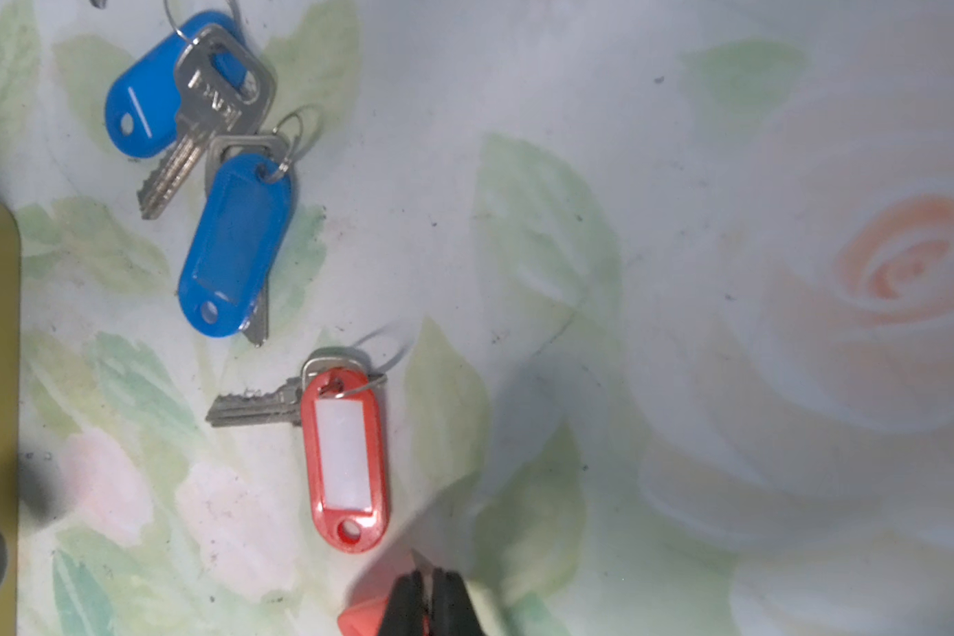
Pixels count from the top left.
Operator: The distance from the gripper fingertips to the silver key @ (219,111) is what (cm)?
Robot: 12.0 centimeters.
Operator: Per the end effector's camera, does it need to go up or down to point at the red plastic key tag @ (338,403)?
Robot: Up.
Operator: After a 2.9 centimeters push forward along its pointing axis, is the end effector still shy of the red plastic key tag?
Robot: Yep.
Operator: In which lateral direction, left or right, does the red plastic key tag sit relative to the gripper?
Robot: Left.
